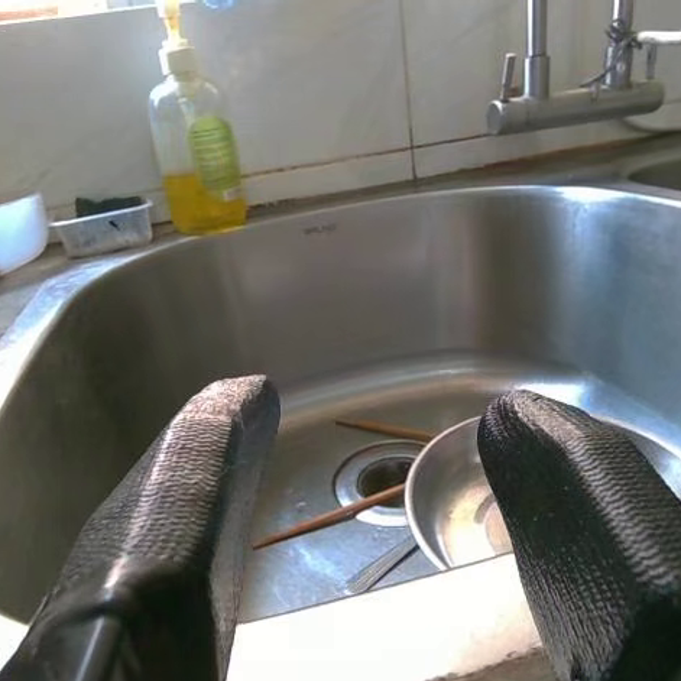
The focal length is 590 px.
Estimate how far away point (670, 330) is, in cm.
43.8
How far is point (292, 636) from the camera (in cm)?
12.4
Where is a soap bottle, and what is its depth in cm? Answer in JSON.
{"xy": [193, 133], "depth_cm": 48.8}
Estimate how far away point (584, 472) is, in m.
0.070
